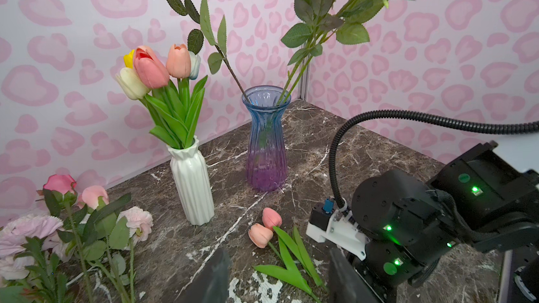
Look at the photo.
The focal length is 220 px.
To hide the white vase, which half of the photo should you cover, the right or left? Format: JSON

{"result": "left"}

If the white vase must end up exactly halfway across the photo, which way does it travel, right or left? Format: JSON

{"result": "right"}

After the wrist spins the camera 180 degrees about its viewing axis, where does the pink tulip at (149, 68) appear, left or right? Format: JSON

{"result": "right"}

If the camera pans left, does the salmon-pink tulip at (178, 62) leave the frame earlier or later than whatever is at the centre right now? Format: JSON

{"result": "later"}

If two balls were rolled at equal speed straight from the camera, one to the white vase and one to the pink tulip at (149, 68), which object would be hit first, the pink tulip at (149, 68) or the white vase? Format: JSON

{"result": "the pink tulip"}

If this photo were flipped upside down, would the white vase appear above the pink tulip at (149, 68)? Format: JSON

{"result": "yes"}

